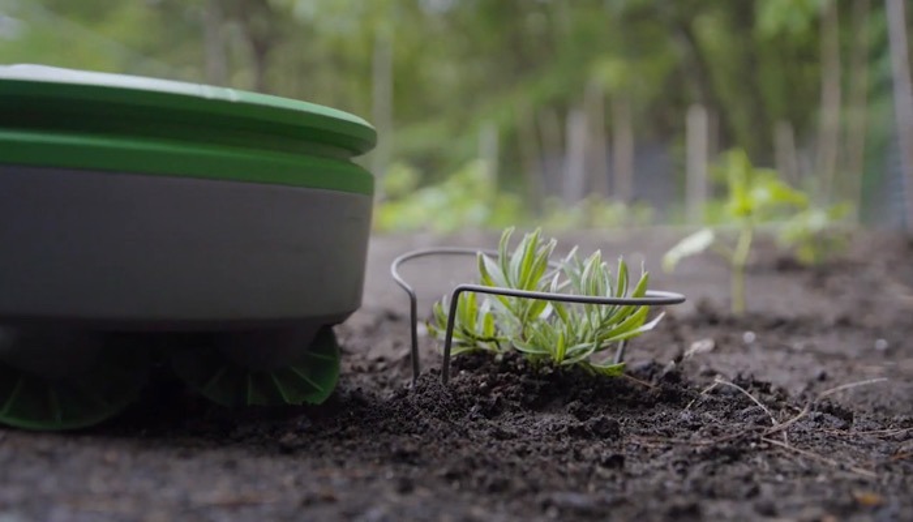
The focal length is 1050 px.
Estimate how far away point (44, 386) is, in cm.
34.4
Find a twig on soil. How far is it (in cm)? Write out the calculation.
Pixel: (819, 458)
Opposite edges: (761, 437), (877, 476)
Span in the image = sqrt((877 - 761)^2 + (476 - 437)^2) = 122 px
True span ≈ 3.7 cm
Distance from the camera = focal length * true span / span in the image = 1050 * 3.7 / 122 = 31.8 cm
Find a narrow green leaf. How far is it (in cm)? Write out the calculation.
Pixel: (635, 330)
Opposite edges: (607, 342), (664, 315)
Span in the image = sqrt((664 - 607)^2 + (342 - 315)^2) = 63 px
True span ≈ 2.4 cm
Distance from the camera = focal length * true span / span in the image = 1050 * 2.4 / 63 = 40.0 cm
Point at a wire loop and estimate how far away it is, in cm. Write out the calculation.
Pixel: (500, 291)
Opposite edges: (411, 299), (682, 299)
Span in the image = 682 - 411 = 271 px
True span ≈ 9.2 cm
Distance from the camera = focal length * true span / span in the image = 1050 * 9.2 / 271 = 35.6 cm
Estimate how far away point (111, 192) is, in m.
0.315
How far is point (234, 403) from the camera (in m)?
0.374
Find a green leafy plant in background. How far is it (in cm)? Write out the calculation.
Pixel: (548, 317)
Opposite edges: (433, 307), (660, 315)
Span in the image = sqrt((660 - 433)^2 + (315 - 307)^2) = 227 px
True span ≈ 8.8 cm
Distance from the camera = focal length * true span / span in the image = 1050 * 8.8 / 227 = 40.7 cm
